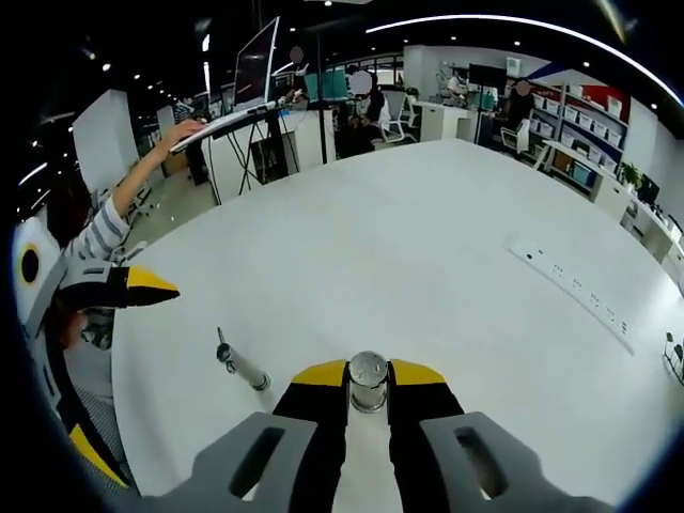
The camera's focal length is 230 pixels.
The spot at 418,276 sits 9.7 in from the camera.
In this image, the depth of the spot at 210,195 is roughly 89.3 in.
As far as I can tell, the spot at 511,418 is 4.8 in from the camera.
The spot at 358,252 is at a depth of 11.0 in.
The spot at 248,252 lies at roughly 11.3 in from the camera.
The straight-line distance between the spot at 241,382 and the spot at 511,418 is 9.4 in.
The z-distance from the camera to the spot at 469,126 is 113.5 in.
